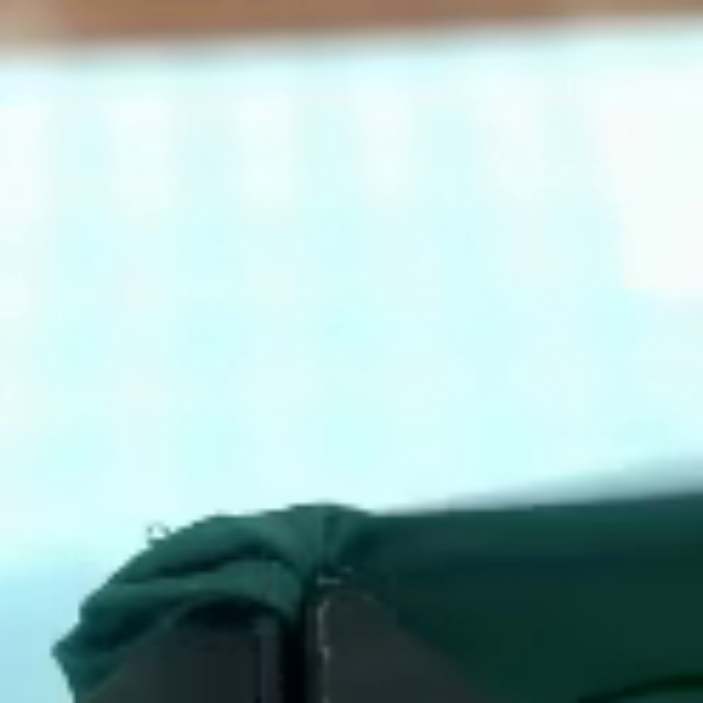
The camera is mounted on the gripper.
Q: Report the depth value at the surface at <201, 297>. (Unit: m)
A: 0.801
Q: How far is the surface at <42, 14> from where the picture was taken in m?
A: 0.929
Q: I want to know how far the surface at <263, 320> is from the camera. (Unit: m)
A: 0.790
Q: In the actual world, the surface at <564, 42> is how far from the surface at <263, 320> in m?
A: 0.295
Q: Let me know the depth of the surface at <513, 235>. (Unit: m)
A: 0.831
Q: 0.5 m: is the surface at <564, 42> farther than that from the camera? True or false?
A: true
